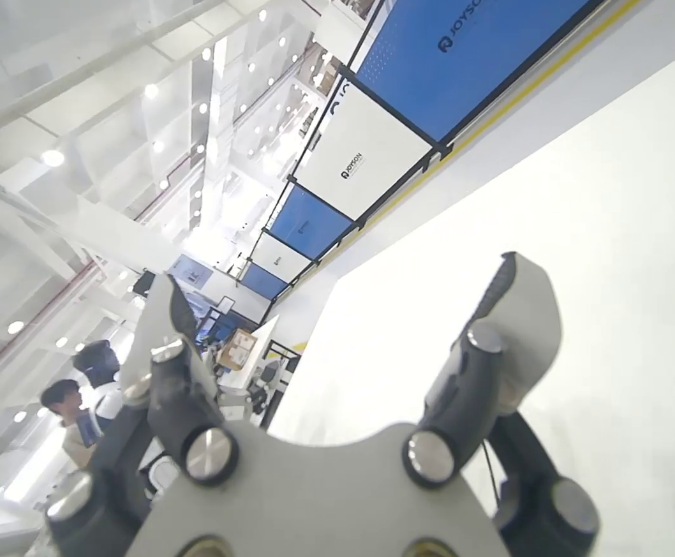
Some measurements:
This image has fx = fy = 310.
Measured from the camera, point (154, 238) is 4.98 metres away.
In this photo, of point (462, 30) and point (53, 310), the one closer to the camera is point (462, 30).
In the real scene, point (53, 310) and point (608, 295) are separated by 6.67 metres, point to point.
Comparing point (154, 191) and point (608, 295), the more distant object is point (154, 191).
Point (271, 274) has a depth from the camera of 4.54 metres.
